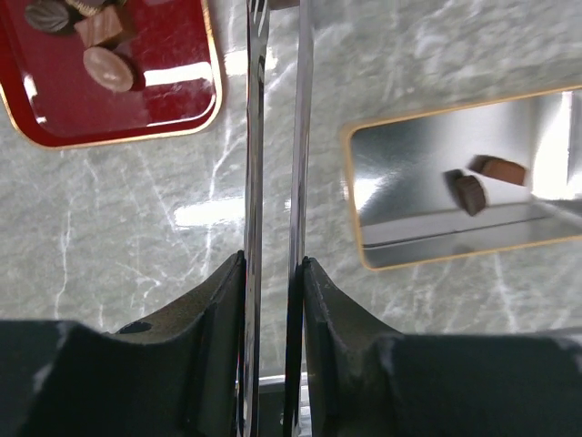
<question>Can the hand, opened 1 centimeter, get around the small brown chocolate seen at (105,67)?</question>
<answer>no</answer>
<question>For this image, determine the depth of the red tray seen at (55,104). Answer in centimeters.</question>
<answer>about 28.8 centimeters</answer>
